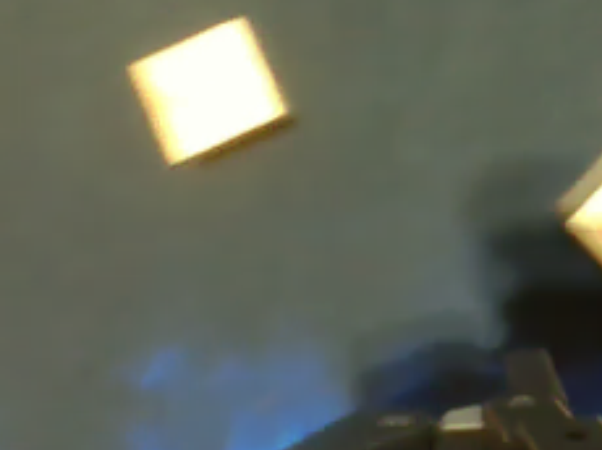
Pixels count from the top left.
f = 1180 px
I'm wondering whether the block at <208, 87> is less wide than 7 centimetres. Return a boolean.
True

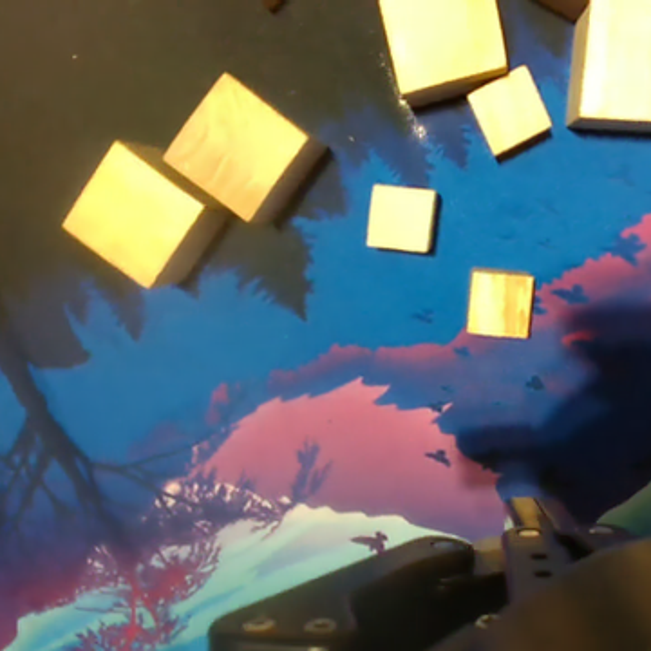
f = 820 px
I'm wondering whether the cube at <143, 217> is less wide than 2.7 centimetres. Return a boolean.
False

